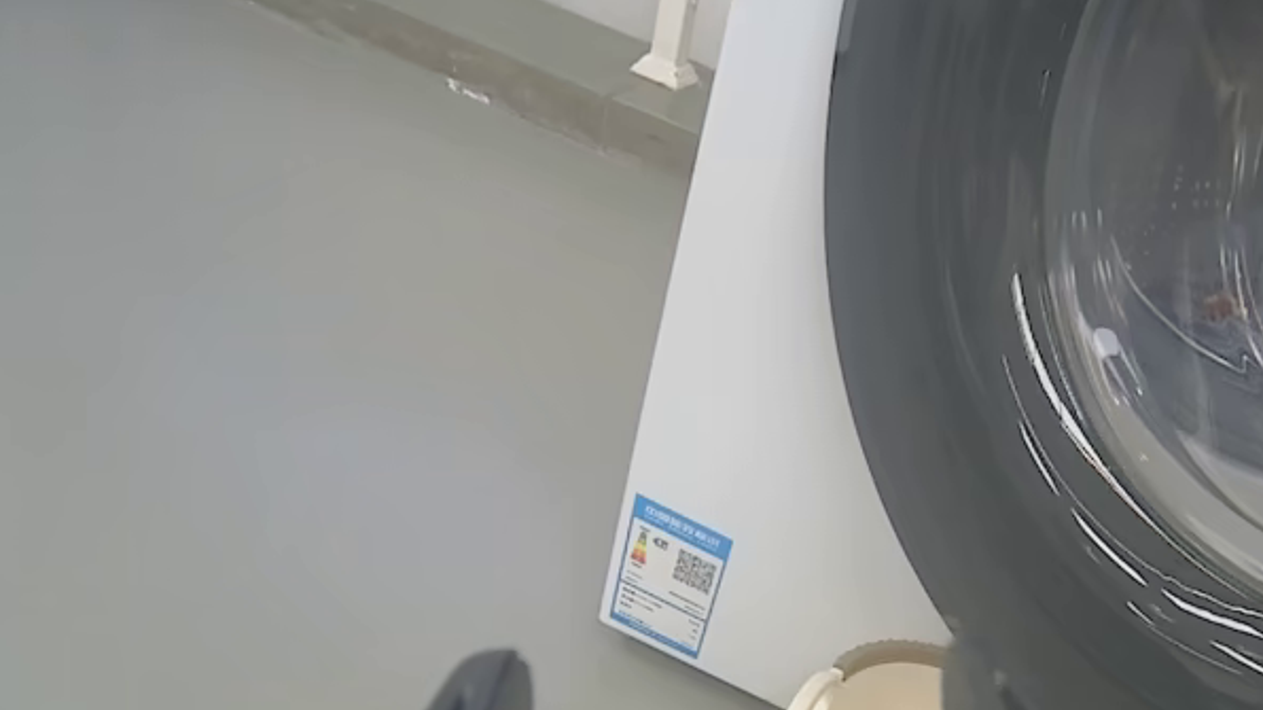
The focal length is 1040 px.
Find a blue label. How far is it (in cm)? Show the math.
Location: (672, 575)
Opposite edges: (617, 563), (717, 593)
Size in the image = √((717 - 617)² + (593 - 563)²) = 104 px
Actual size ≈ 6.2 cm
Depth = focal length × actual size / size in the image = 1040 × 6.2 / 104 = 62.0 cm
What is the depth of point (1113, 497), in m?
0.43
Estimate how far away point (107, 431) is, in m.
0.61
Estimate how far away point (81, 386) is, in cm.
63.0
